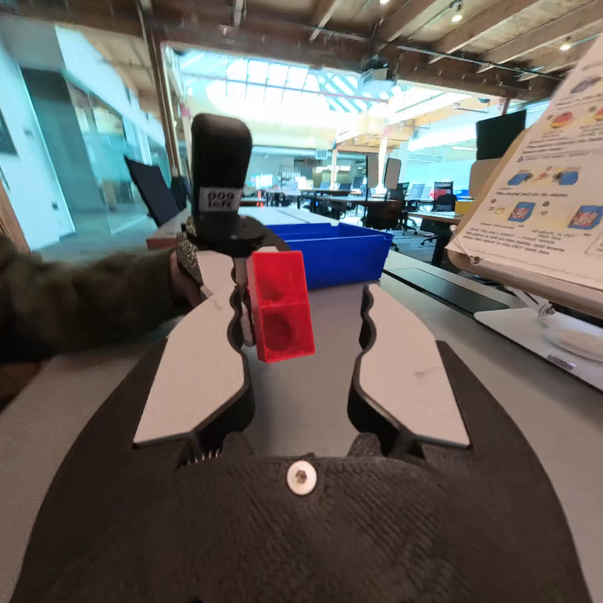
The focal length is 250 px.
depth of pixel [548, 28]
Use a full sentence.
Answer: From where the picture was taken, pixel [548, 28] is about 414.6 cm away.
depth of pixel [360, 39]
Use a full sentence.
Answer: From where the picture was taken, pixel [360, 39] is about 406.7 cm away.
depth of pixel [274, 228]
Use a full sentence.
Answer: From where the picture was taken, pixel [274, 228] is about 63.0 cm away.
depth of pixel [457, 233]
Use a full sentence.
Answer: From where the picture was taken, pixel [457, 233] is about 38.9 cm away.
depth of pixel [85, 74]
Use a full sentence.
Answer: From where the picture was taken, pixel [85, 74] is about 404.6 cm away.
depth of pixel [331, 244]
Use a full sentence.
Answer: From where the picture was taken, pixel [331, 244] is about 47.7 cm away.
